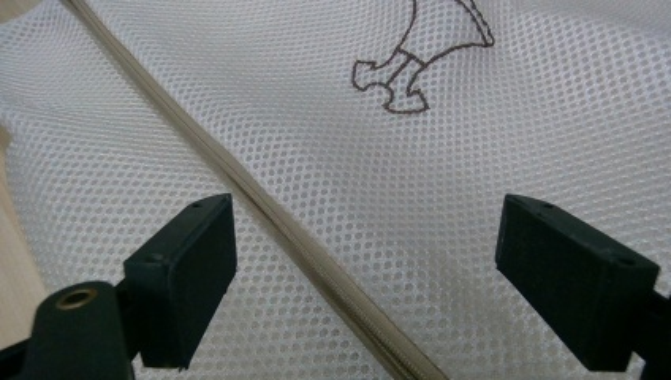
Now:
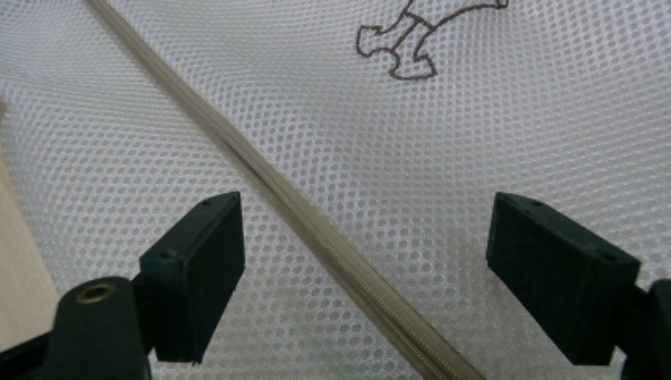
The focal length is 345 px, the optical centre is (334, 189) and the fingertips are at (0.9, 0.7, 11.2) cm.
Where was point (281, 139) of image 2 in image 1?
[281, 172]
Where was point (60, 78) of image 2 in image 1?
[66, 108]
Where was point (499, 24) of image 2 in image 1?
[486, 62]
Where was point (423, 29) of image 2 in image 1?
[415, 65]
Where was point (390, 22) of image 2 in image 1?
[384, 58]
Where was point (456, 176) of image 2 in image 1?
[448, 208]
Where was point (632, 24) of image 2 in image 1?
[607, 66]
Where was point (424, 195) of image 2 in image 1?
[418, 227]
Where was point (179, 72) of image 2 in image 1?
[182, 103]
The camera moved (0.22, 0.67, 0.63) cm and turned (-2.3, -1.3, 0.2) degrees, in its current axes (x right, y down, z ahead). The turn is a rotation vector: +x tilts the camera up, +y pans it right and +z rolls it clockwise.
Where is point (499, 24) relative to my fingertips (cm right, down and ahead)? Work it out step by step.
Match in image 1: (486, 62)
Lens distortion: small
Without the rotation = (486, 62) rotated by (2.3, 1.3, -0.2) degrees = (497, 44)
Disparity in y = 44 - 24 = 20 px
Pixels from centre = 44 - 189 = -145 px
Depth = (focal length · move down - pixels from centre · move ahead) / disparity = (345 · 0.67 - (-145) · 0.63) / 20 = (231.15 - (-91.35)) / 20 = 322.5 / 20 = 16.1 cm
Right of the camera = (x - centre x) · depth / focal length = (499 - 334) · 16.1 / 345 = 7.7 cm
Down from the camera = (y - centre y) · depth / focal length = (24 - 189) · 16.1 / 345 = -7.7 cm
From the fingertips = (right, down, depth) - fingertips = (7.7, -7.7, 16.1) - (0.9, 0.7, 11.2) = (6.8, -8.4, 4.9) cm
Between the fingers? no
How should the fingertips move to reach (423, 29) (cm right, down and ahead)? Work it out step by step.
Match in image 1: (415, 65)
Lens distortion: small
Without the rotation = (415, 65) rotated by (2.3, 1.3, -0.2) degrees = (424, 48)
Disparity in y = 48 - 29 = 19 px
Pixels from centre = 48 - 189 = -141 px
Depth = (focal length · move down - pixels from centre · move ahead) / disparity = (345 · 0.67 - (-141) · 0.63) / 19 = (231.15 - (-88.83)) / 19 = 319.98 / 19 = 16.8 cm
Right of the camera = (x - centre x) · depth / focal length = (423 - 334) · 16.8 / 345 = 4.3 cm
Down from the camera = (y - centre y) · depth / focal length = (29 - 189) · 16.8 / 345 = -7.8 cm
From the fingertips = (right, down, depth) - fingertips = (4.3, -7.8, 16.8) - (0.9, 0.7, 11.2) = (3.4, -8.5, 5.6) cm
Between the fingers? no
